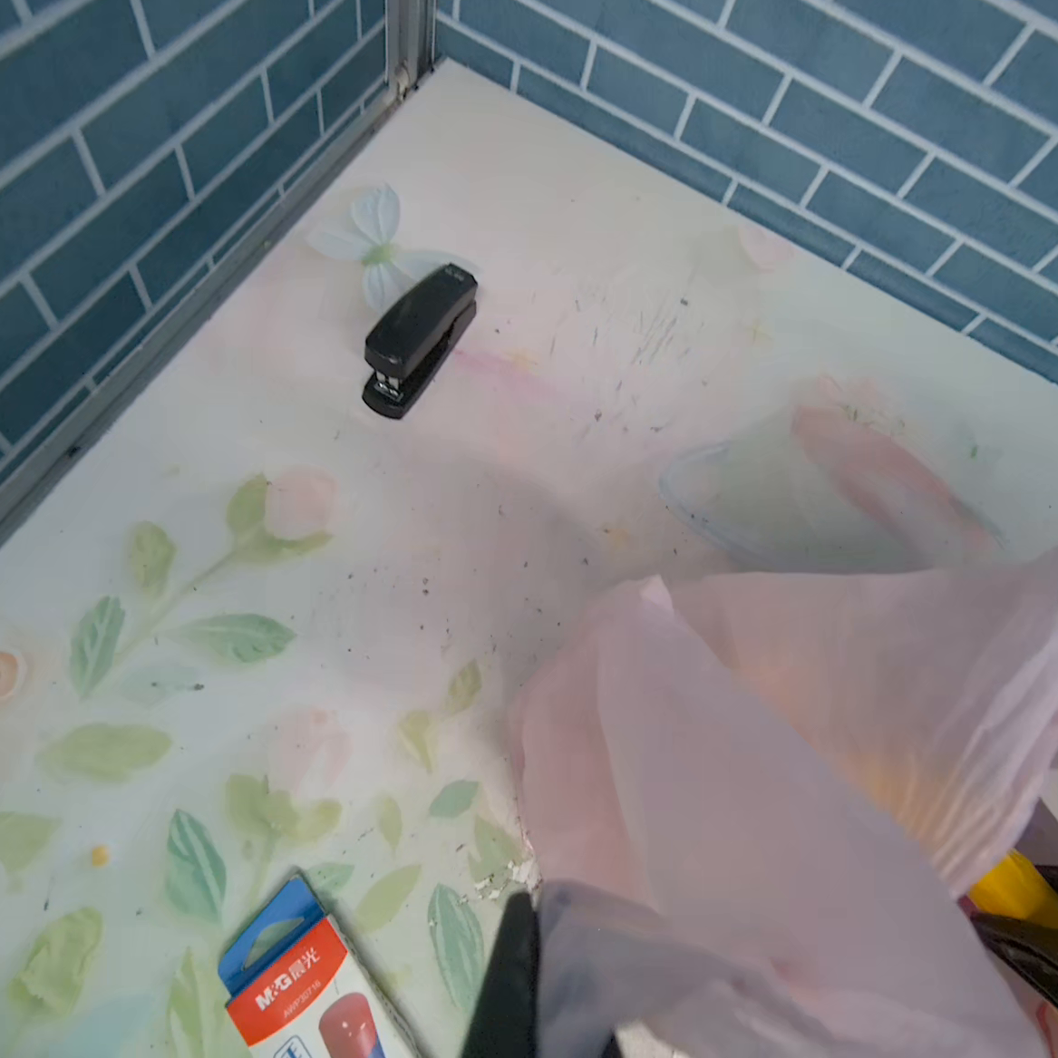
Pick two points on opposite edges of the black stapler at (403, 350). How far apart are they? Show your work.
Actual size ≈ 10.7 cm
Opposite edges: (367, 405), (461, 266)
Size in pixels = √((461 - 367)² + (405 - 266)²) = 168 px
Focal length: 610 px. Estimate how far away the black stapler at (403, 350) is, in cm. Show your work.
Distance from the camera = focal length × actual size / size in pixels = 610 × 10.7 / 168 = 38.9 cm
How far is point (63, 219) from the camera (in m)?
0.338
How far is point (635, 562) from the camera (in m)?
0.388
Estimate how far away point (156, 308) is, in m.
0.428
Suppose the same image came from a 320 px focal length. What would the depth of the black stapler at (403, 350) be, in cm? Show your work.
Distance from the camera = focal length × actual size / size in pixels = 320 × 10.7 / 168 = 20.4 cm
